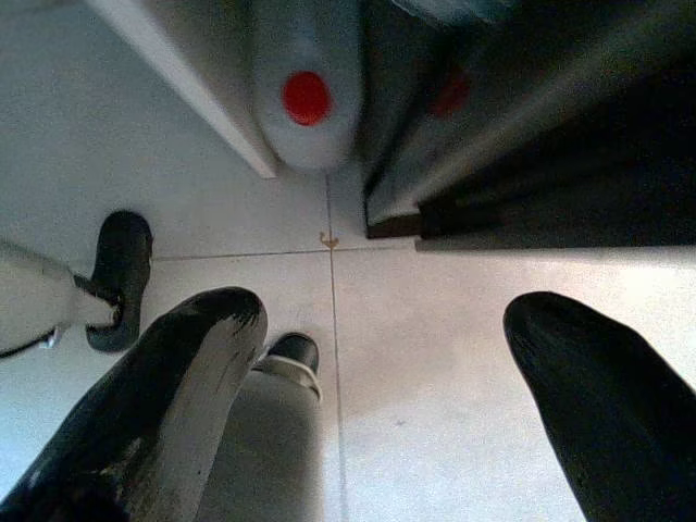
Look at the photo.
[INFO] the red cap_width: 4.7 cm
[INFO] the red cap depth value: 40.1 cm
